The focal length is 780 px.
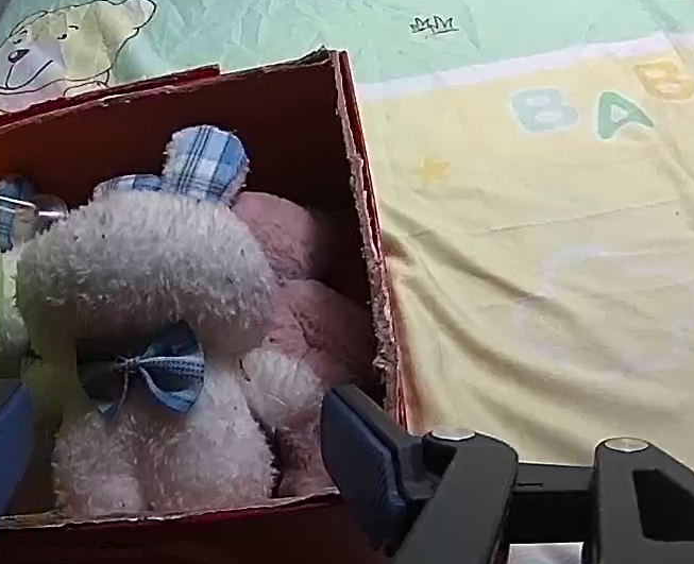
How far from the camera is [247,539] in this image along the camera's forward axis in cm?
20.5

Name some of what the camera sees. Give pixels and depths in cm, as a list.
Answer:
- bed sheet (656, 236): 38.6 cm
- white bear (158, 351): 22.9 cm
- pink plush (307, 278): 30.0 cm

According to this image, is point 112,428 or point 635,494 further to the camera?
point 112,428

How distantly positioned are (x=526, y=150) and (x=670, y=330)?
14.0 cm

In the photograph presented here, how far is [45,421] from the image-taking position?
24.9 centimetres

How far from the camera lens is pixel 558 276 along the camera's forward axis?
382 millimetres

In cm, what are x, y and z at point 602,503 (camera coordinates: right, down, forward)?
(2.9, 2.5, 8.3)

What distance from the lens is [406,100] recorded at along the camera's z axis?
484 mm

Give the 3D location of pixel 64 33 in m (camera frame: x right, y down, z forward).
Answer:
(-0.231, -0.206, 0.605)

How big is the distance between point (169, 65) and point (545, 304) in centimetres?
32.8

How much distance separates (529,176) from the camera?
42.7cm

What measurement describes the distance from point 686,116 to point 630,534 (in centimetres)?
41.8

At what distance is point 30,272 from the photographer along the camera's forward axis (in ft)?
0.762

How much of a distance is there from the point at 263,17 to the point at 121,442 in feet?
1.385

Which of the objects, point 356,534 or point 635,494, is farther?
point 356,534

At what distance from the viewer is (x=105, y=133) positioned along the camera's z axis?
323 millimetres

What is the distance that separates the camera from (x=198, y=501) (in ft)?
0.710

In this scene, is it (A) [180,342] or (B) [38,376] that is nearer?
(A) [180,342]
